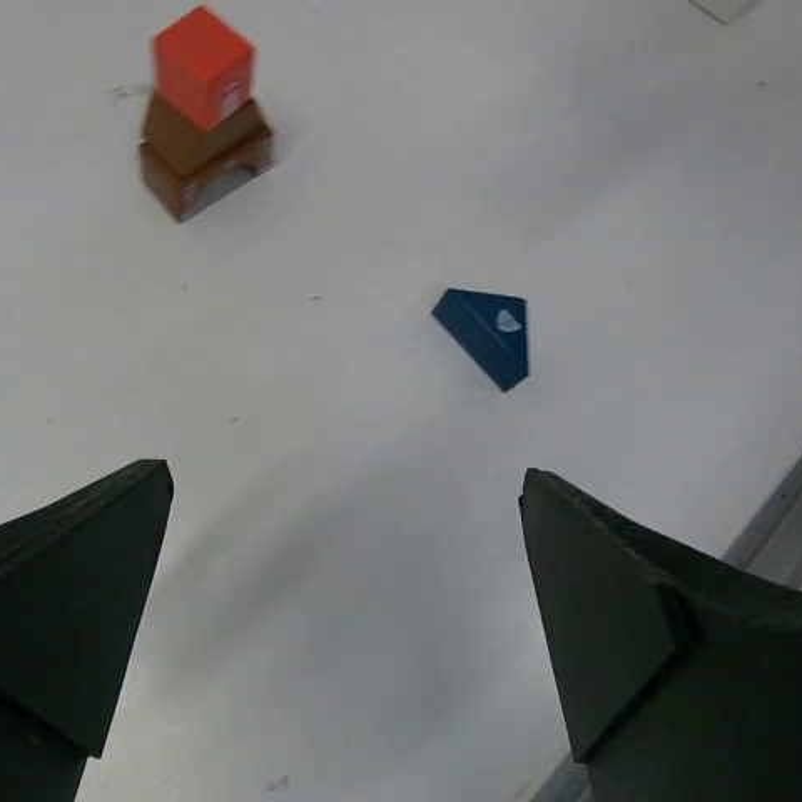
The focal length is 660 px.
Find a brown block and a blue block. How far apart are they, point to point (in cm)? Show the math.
Brown block: pixel (184, 146), depth: about 28.7 cm
Blue block: pixel (488, 324), depth: about 31.4 cm
Difference in the image plane: about 15.8 cm
Depth difference = 31.4 - 28.7 = 2.7 cm
Total distance = sqrt(difference in the image plane^2 + depth difference^2) = sqrt(15.8^2 + 2.7^2) = 16.0 cm
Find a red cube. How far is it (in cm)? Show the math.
Location: (203, 57)
Edges: (168, 101), (236, 34)
Size in pixels = sqrt((236 - 168)^2 + (101 - 34)^2) = 95 px
True size: about 3.9 cm
Distance from the camera = focal length * true size / size in pixels = 660 * 3.9 / 95 = 27.1 cm
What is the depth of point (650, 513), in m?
0.34
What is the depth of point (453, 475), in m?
0.32
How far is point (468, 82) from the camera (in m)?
0.39
